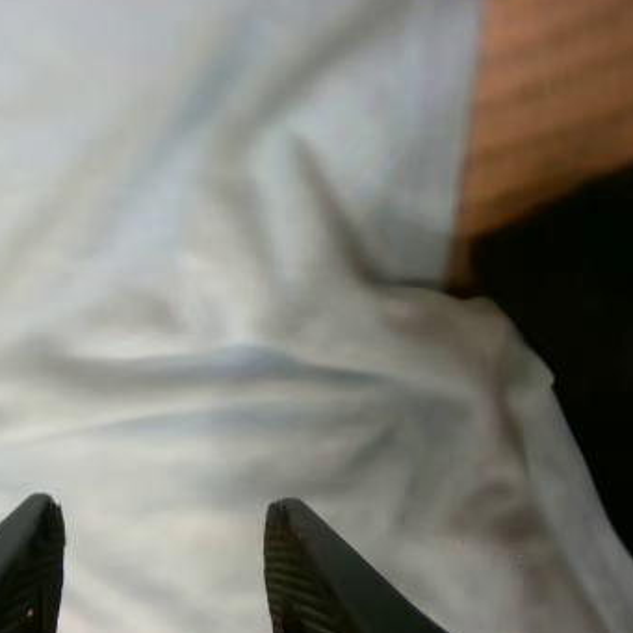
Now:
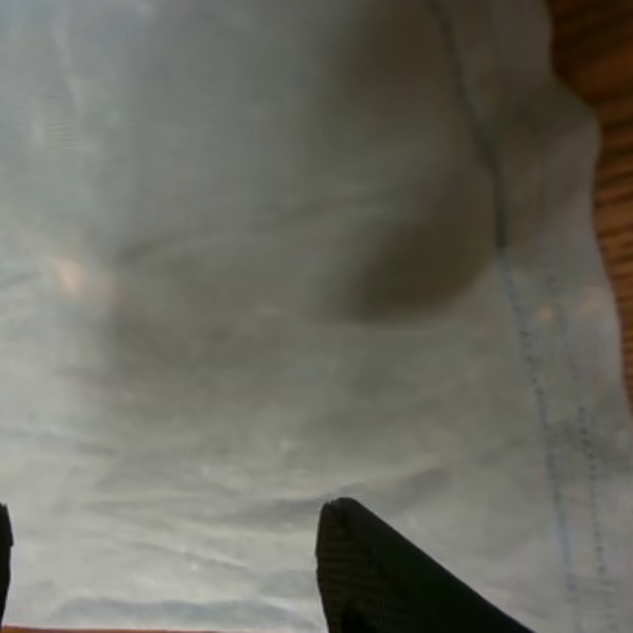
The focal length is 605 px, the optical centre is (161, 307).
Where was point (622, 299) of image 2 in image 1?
out of view
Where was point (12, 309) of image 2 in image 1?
out of view
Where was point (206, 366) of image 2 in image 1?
out of view
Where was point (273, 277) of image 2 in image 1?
out of view
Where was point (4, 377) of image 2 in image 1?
out of view
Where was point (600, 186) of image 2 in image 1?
out of view
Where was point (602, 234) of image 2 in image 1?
out of view
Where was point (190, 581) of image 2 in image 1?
out of view
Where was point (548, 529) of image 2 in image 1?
out of view
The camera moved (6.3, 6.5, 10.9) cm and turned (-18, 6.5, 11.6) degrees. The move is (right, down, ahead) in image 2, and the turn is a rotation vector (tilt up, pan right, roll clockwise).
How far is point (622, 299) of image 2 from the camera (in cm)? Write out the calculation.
Match in image 1: out of view, so can't triangulate
Depth ≈ 10.1 cm
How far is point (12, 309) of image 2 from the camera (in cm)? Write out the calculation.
Match in image 1: out of view, so can't triangulate
Depth ≈ 13.5 cm
